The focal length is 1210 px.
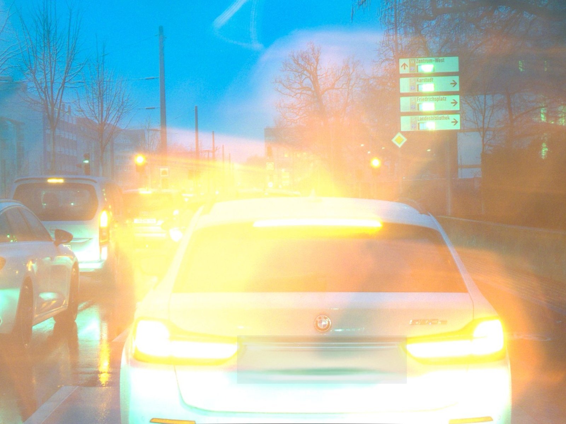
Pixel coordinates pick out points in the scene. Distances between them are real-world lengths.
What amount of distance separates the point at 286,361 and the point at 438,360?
2.07ft

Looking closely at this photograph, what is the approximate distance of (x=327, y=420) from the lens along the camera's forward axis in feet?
16.3

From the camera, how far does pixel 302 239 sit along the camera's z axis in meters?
5.03

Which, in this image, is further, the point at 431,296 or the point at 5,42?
the point at 5,42

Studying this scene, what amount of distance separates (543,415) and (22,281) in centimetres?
689

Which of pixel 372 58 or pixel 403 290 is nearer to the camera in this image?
pixel 403 290

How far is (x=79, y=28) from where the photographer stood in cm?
3413

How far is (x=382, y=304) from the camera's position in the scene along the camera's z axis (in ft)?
16.4

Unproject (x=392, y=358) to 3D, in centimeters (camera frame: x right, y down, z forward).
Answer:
(45, 61, 504)

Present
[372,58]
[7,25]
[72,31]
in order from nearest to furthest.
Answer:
[7,25]
[72,31]
[372,58]

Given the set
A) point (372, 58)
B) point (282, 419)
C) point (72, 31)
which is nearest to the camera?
point (282, 419)

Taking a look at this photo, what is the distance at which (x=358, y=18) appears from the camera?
3567cm

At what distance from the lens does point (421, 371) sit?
16.5 ft

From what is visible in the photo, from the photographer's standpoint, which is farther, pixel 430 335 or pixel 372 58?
pixel 372 58

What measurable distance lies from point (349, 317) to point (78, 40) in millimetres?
30149

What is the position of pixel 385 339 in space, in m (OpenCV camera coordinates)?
(0.42, 0.52, 4.99)

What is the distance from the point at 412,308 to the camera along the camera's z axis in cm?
503

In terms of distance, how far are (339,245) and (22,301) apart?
6374mm

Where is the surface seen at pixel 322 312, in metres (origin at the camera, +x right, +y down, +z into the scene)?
(0.16, 0.41, 4.98)

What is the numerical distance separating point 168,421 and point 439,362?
3.75 ft

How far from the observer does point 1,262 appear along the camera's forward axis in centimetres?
1058

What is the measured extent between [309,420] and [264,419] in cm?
19

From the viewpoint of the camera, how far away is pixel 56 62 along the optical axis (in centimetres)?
3421
